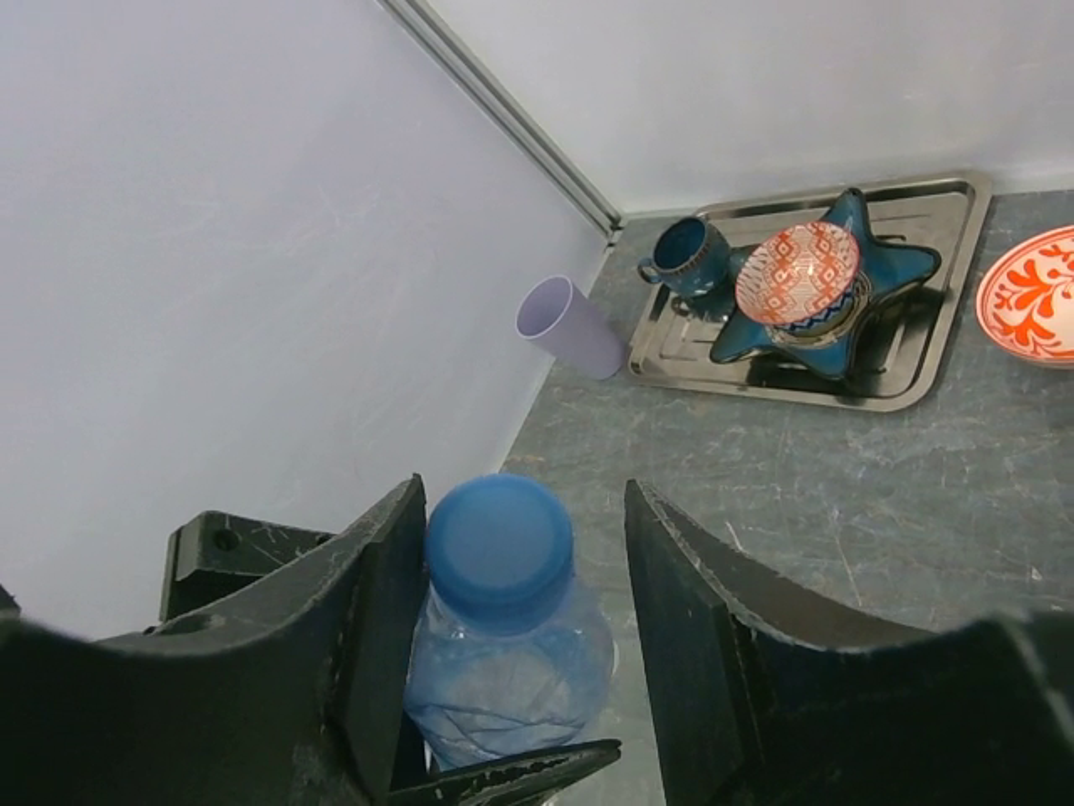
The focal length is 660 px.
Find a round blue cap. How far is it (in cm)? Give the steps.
Position in the image: (500, 536)
Endpoints: (500, 474), (500, 633)
Size in pixels = 633 - 474 = 159 px
True size ≈ 3.3 cm
Depth = focal length * true size / size in pixels = 660 * 3.3 / 159 = 13.7 cm
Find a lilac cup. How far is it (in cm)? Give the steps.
Position in the image: (557, 318)
Endpoints: (525, 296), (625, 355)
Size in pixels = sqrt((625 - 525)^2 + (355 - 296)^2) = 116 px
True size ≈ 14.2 cm
Depth = focal length * true size / size in pixels = 660 * 14.2 / 116 = 80.8 cm
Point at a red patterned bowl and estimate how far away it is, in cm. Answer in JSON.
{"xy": [796, 281], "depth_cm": 66.3}
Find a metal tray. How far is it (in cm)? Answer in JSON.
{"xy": [927, 210], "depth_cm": 62.9}
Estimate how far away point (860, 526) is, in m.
0.538
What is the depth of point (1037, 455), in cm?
47.8
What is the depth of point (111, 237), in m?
0.636
